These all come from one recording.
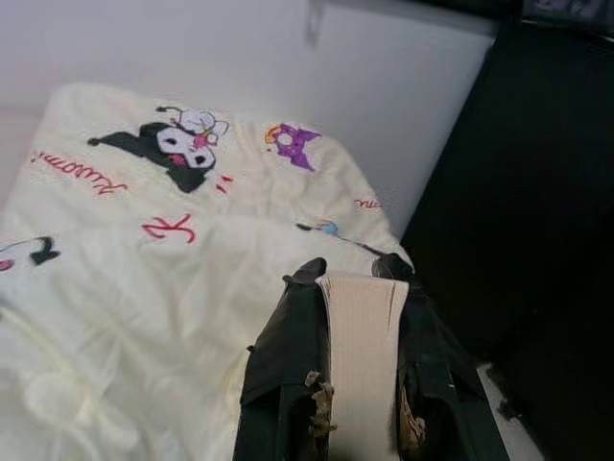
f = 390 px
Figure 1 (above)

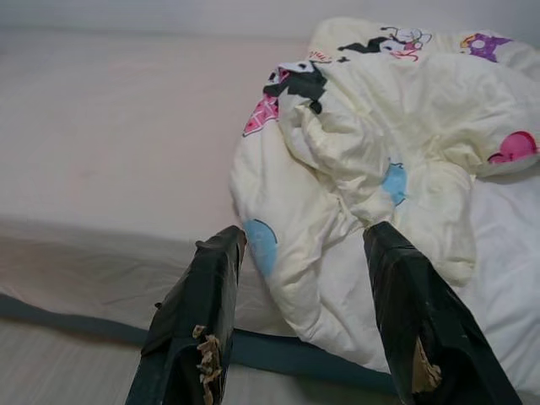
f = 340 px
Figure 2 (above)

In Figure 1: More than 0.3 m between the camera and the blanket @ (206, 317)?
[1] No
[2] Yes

[2]

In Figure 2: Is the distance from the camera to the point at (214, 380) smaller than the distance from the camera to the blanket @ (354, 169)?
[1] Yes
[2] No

[1]

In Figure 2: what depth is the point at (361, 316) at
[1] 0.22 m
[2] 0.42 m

[2]

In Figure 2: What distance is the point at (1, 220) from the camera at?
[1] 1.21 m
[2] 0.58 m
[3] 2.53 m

[2]

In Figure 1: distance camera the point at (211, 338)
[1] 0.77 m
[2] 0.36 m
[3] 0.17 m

[2]

